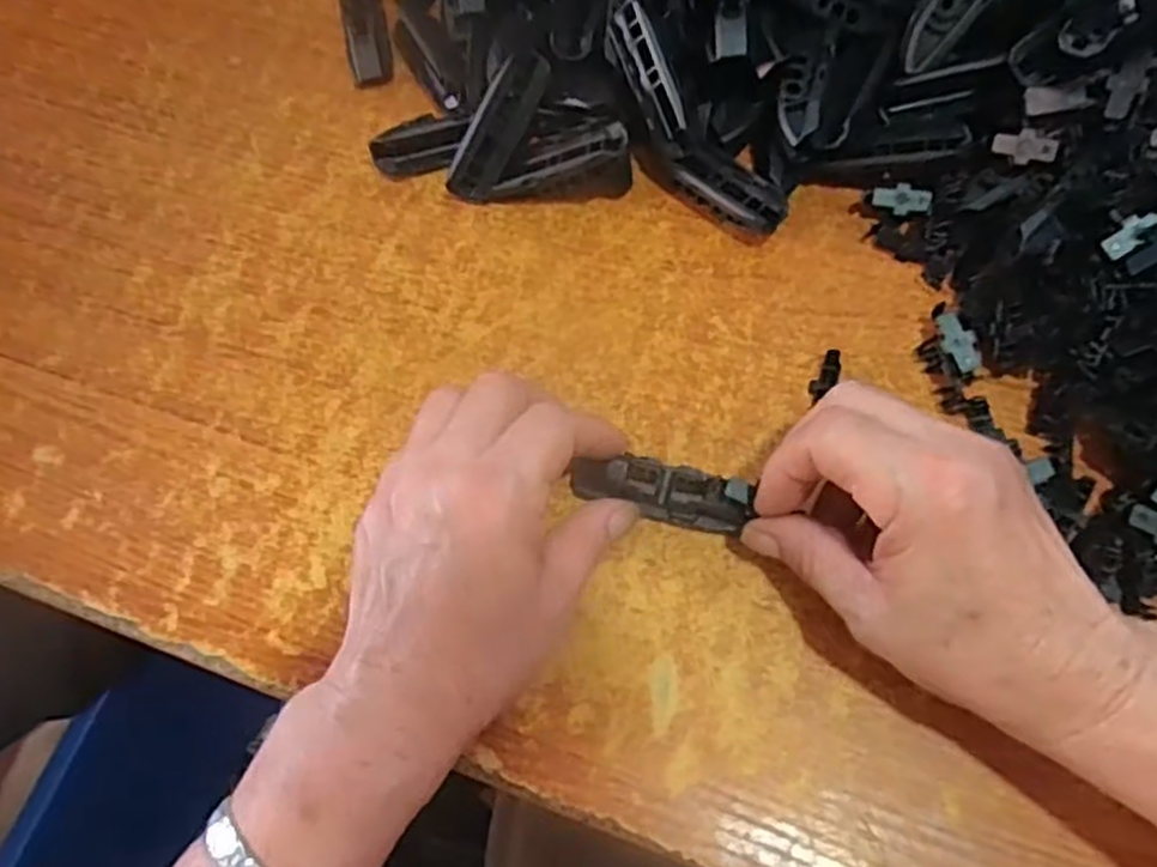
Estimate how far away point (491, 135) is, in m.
0.386
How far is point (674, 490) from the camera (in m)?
0.328
